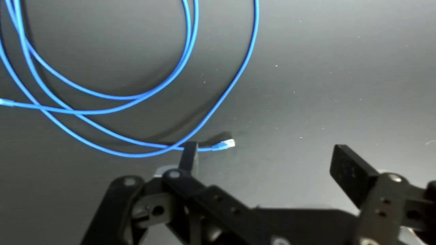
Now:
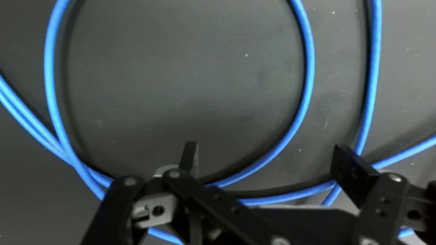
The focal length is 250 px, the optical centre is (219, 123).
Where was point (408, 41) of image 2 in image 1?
[265, 125]
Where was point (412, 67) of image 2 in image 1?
[267, 134]
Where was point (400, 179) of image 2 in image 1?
on the gripper
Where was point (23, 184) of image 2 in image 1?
[99, 196]
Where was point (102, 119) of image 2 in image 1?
[139, 164]
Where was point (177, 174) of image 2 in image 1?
on the gripper
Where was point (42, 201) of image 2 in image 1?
hidden
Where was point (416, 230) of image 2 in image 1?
on the gripper
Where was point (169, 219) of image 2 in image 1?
on the gripper
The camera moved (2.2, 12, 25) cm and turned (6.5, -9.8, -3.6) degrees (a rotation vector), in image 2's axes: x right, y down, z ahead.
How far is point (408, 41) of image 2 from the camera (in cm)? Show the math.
In image 1: (265, 125)
Lens distortion: small
With the camera's turn undone = (265, 125) rotated by (-6.5, 9.8, 3.6) degrees = (311, 159)
Parallax in y = 159 - 41 = 118 px
Pixels from centre = 159 - 123 = 36 px
Depth = (focal length * move down - pixels from centre * move ahead) / parallax = (250 * 12 - 36 * 25) / 118 = (3000 - 900) / 118 = 2100 / 118 = 17.8 cm
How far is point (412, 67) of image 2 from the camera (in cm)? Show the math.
In image 1: (267, 134)
Lens distortion: small
With the camera's turn undone = (267, 134) rotated by (-6.5, 9.8, 3.6) degrees = (312, 169)
Parallax in y = 169 - 67 = 102 px
Pixels from centre = 169 - 123 = 46 px
Depth = (focal length * move down - pixels from centre * move ahead) / parallax = (250 * 12 - 46 * 25) / 102 = (3000 - 1150) / 102 = 1850 / 102 = 18.1 cm
